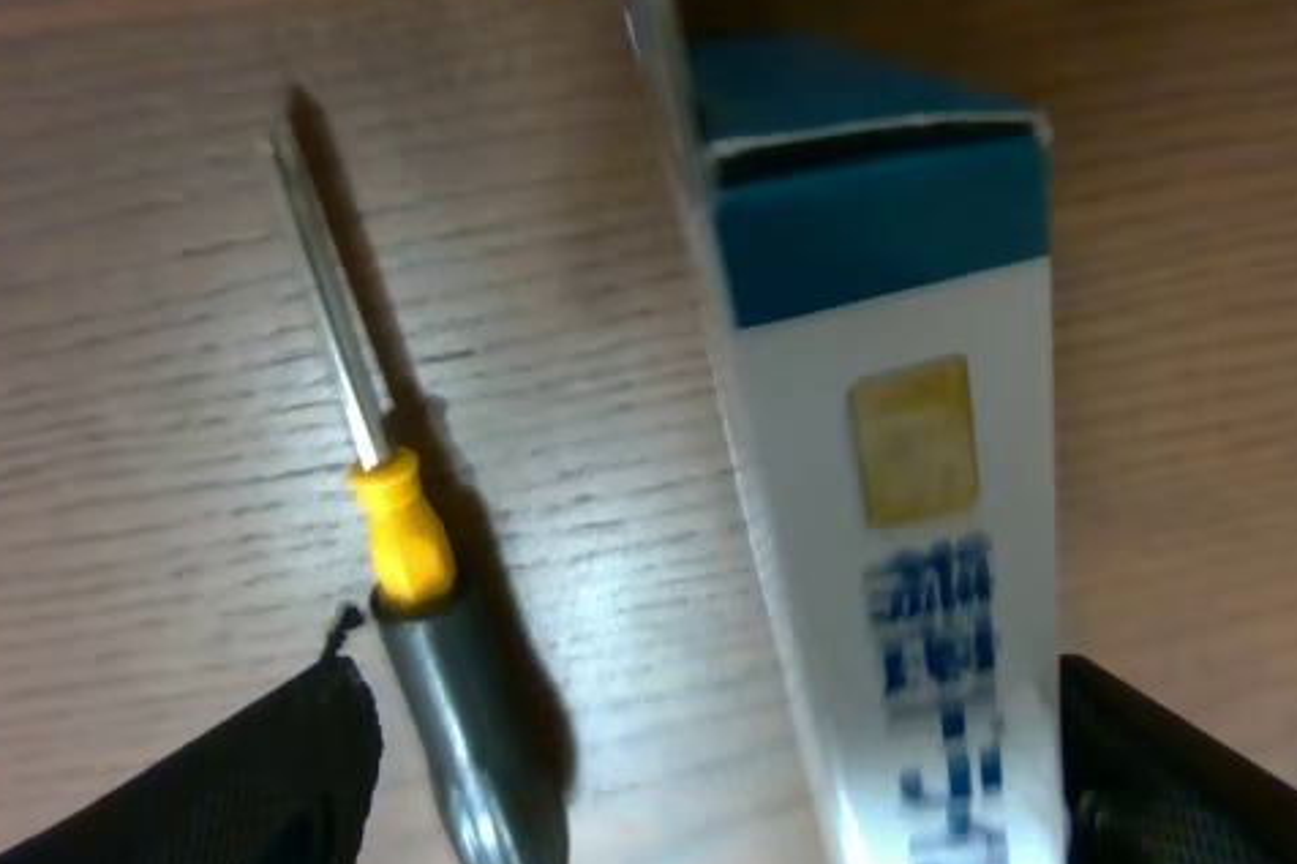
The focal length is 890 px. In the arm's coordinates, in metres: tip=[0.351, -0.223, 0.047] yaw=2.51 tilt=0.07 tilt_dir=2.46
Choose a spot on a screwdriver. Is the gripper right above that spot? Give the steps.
Screwdriver: pixel (497, 794)
Spot straight below the gripper: (673, 465)
Gap right in the image ≈ -0.032 m
Gap up in the image ≈ -0.057 m
Image right, in the arm's axes = (cos(yaw), sin(yaw)) = (cos(2.51), sin(2.51)) = (-0.807, 0.590)
Image up, in the arm's axes = (-sin(yaw), cos(yaw)) = (-0.590, -0.807)
Move = gap right × image right + gap up × image up = -0.032 × (-0.807, 0.590) + (-0.057) × (-0.590, -0.807) = (0.059, 0.027) m
New position = tip + move = (0.351, -0.223) + (0.059, 0.027) = (0.410, -0.196) m
Length of the move = √(0.059² + 0.027²) = 0.065 m
Lined up (within 0.02 m)? 0.065 ≥ 0.02, so no
